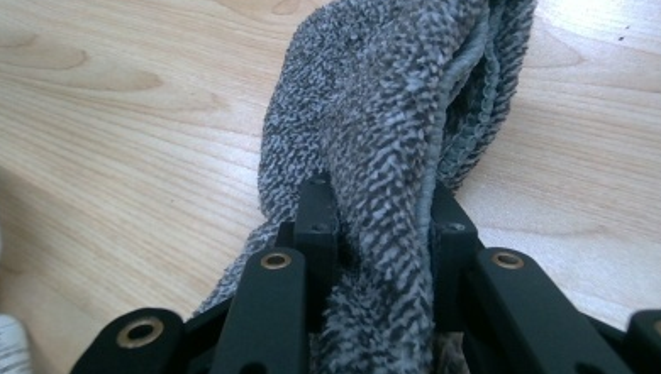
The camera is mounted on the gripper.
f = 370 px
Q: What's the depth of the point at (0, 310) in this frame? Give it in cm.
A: Around 14.2cm
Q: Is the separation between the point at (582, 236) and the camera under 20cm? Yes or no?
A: Yes
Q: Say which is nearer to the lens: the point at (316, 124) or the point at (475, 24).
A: The point at (475, 24)
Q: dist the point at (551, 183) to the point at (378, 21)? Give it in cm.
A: Around 7.6cm
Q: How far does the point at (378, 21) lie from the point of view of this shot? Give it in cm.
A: Around 10.2cm
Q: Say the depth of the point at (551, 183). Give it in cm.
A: Around 11.8cm
